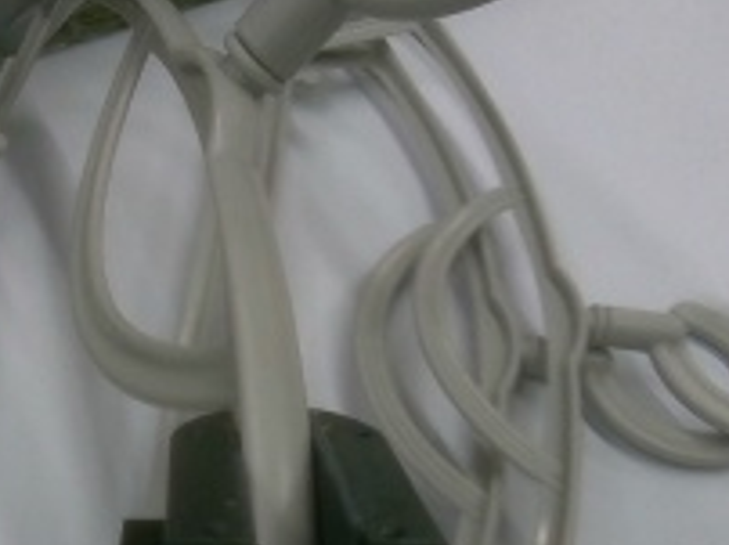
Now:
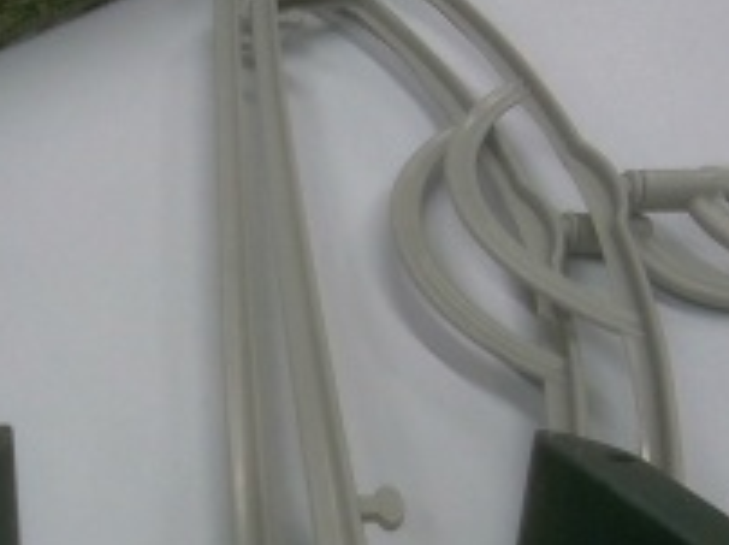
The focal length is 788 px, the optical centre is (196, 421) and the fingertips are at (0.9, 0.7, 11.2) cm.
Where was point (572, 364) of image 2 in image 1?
[490, 499]
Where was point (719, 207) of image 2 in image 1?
[680, 356]
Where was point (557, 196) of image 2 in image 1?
[529, 312]
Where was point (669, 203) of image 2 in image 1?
[631, 343]
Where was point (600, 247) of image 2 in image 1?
[549, 381]
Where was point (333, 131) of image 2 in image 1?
[329, 201]
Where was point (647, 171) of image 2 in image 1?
[614, 308]
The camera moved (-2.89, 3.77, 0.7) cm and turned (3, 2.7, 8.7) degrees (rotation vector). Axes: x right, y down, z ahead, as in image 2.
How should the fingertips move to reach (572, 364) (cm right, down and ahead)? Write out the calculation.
Match in image 1: (490, 499)
Lens distortion: small
Without the rotation = (490, 499) rotated by (-3, -2.7, -8.7) degrees = (461, 497)
Disparity in y = 497 - 364 = 133 px
Pixels from centre = 497 - 421 = 76 px
Depth = (focal length * move down - pixels from centre * move ahead) / disparity = (788 * 3.77 - 76 * 0.7) / 133 = (2970.76 - 53.2) / 133 = 2917.56 / 133 = 21.9 cm
Right of the camera = (x - centre x) * depth / focal length = (572 - 196) * 21.9 / 788 = 10.4 cm
Down from the camera = (y - centre y) * depth / focal length = (364 - 421) * 21.9 / 788 = -1.6 cm
From the fingertips = (right, down, depth) - fingertips = (10.4, -1.6, 21.9) - (0.9, 0.7, 11.2) = (9.5, -2.3, 10.7) cm
Would the fingertips close on that exact spot? no
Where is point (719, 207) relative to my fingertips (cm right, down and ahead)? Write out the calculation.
Match in image 1: (680, 356)
Lens distortion: small
Without the rotation = (680, 356) rotated by (-3, -2.7, -8.7) degrees = (616, 331)
Disparity in y = 331 - 207 = 124 px
Pixels from centre = 331 - 421 = -90 px
Depth = (focal length * move down - pixels from centre * move ahead) / disparity = (788 * 3.77 - (-90) * 0.7) / 124 = (2970.76 - (-63)) / 124 = 3033.76 / 124 = 24.5 cm
Right of the camera ≈ 16.5 cm
Down from the camera ≈ -6.7 cm
From the fingertips = (right, down, depth) - fingertips = (16.5, -6.7, 24.5) - (0.9, 0.7, 11.2) = (15.6, -7.4, 13.3) cm
Would the fingertips close on that exact spot? no
